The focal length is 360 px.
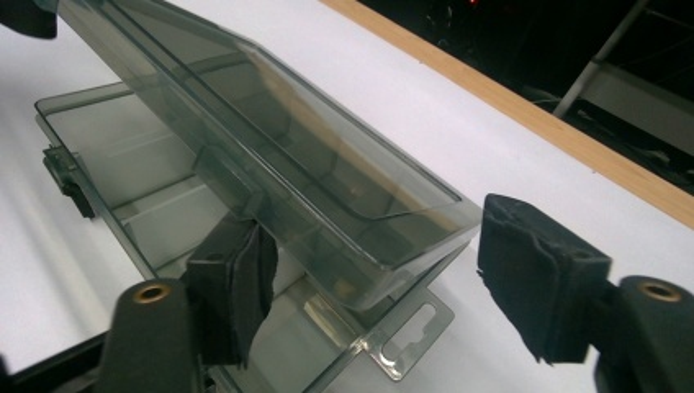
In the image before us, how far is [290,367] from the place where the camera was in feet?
0.513

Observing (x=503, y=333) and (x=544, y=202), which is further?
(x=544, y=202)

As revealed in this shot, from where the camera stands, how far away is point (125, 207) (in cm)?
19.5

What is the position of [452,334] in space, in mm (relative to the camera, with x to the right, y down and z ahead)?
(55, 71, 183)

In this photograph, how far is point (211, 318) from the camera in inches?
2.62

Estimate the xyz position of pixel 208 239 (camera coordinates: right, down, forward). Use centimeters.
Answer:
(-2.9, 0.9, 7.6)

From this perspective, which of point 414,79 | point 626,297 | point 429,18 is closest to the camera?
point 626,297

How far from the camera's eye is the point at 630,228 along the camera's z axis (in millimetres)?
268

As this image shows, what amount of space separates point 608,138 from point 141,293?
2.024m

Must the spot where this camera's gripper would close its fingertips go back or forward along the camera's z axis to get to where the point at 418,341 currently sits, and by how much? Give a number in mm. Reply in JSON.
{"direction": "forward", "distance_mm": 32}

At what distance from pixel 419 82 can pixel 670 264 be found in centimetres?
24.8

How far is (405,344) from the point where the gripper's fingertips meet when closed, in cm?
5.6

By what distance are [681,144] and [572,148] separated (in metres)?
1.330

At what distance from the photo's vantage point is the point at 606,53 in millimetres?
1280

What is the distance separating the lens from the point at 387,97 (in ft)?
1.064

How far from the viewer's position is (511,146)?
310 mm

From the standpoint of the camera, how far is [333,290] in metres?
0.082

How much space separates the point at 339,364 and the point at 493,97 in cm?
37.1

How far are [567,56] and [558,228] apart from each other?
72.46 inches

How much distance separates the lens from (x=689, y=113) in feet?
3.987

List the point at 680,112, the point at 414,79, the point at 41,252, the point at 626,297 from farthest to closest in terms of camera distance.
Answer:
the point at 680,112 → the point at 414,79 → the point at 41,252 → the point at 626,297

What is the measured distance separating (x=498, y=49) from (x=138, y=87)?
5.920ft

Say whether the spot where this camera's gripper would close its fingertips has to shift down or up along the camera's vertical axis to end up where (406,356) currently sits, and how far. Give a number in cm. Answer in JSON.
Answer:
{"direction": "down", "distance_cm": 5.2}

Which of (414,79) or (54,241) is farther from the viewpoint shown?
(414,79)

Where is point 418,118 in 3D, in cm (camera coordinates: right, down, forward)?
(6.4, -6.9, 31.1)

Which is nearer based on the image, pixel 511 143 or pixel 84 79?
pixel 84 79

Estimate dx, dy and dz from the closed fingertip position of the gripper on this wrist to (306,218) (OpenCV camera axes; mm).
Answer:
(-18, -3, -30)
